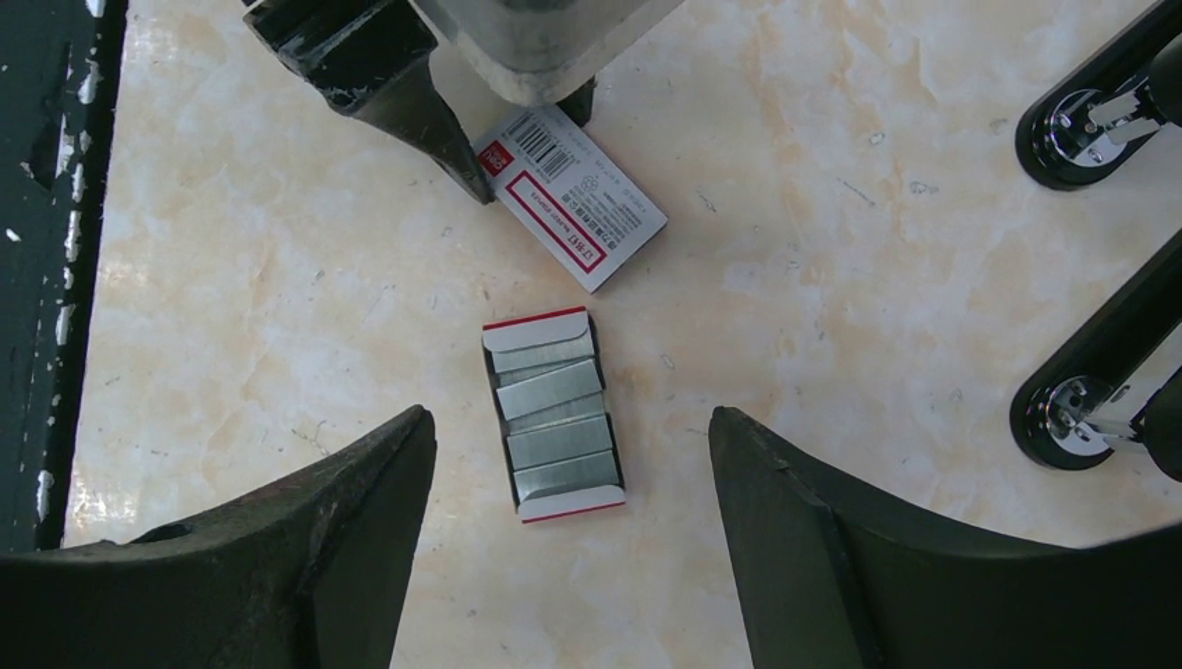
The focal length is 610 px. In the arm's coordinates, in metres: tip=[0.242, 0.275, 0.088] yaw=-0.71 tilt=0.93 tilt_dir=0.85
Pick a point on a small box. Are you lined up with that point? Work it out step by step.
Small box: pixel (540, 347)
Where the gripper would land if it went straight down: (575, 406)
Error right in the image ≈ -0.013 m
Error up in the image ≈ 0.021 m
Image right, in the arm's axes = (cos(yaw), sin(yaw)) = (cos(-0.71), sin(-0.71)) = (0.758, -0.652)
Image up, in the arm's axes = (-sin(yaw), cos(yaw)) = (0.652, 0.758)
Move = error right × image right + error up × image up = -0.013 × (0.758, -0.652) + 0.021 × (0.652, 0.758) = (0.004, 0.024) m
New position = tip + move = (0.242, 0.275) + (0.004, 0.024) = (0.246, 0.299) m
Distance to move = √(0.004² + 0.024²) = 0.024 m
Lined up (within 0.02 m)? 0.024 ≥ 0.02, so no
